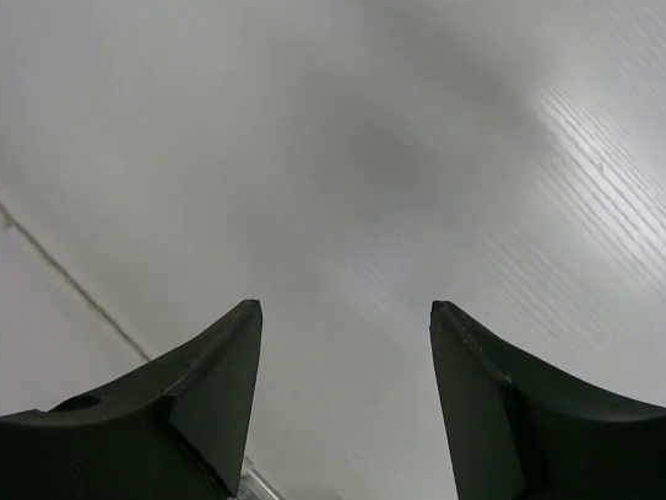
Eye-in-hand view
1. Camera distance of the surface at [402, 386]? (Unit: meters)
Depth: 0.334 meters.
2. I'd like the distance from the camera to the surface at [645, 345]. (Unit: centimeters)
27.4 centimeters from the camera.
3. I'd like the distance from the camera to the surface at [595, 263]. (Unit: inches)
Roughly 10.6 inches from the viewpoint.
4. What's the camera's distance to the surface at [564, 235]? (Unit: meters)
0.271 meters or so.
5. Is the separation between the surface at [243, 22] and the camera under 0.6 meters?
yes
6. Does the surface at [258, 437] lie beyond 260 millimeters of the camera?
yes
